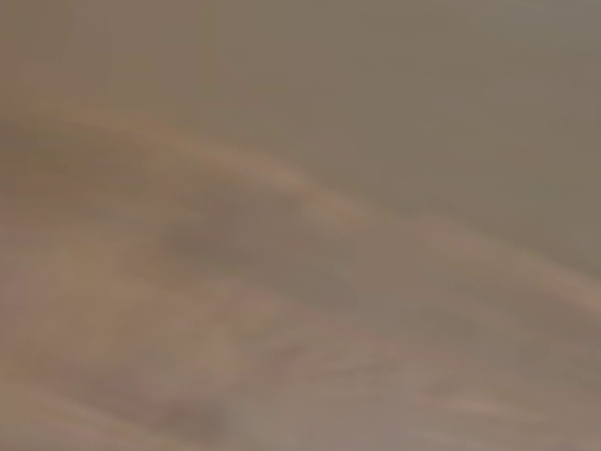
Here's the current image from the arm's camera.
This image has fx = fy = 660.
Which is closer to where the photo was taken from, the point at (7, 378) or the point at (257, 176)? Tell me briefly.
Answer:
The point at (7, 378).
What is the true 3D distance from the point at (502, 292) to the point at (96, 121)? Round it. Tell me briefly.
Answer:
About 0.44 meters, straight-line.
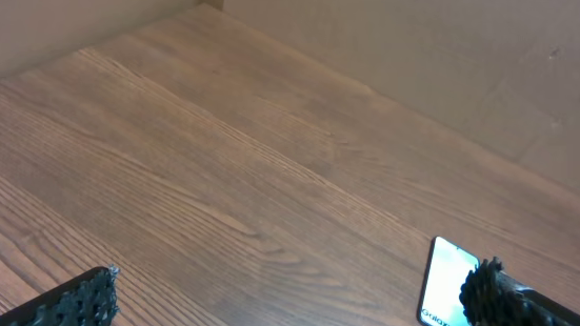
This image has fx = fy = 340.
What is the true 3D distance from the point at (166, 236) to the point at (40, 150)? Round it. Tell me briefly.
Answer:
About 0.21 meters, straight-line.
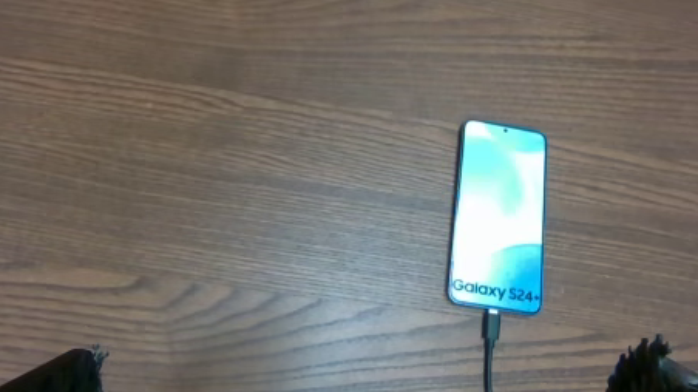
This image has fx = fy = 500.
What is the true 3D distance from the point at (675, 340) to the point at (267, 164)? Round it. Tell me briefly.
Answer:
About 0.36 meters, straight-line.
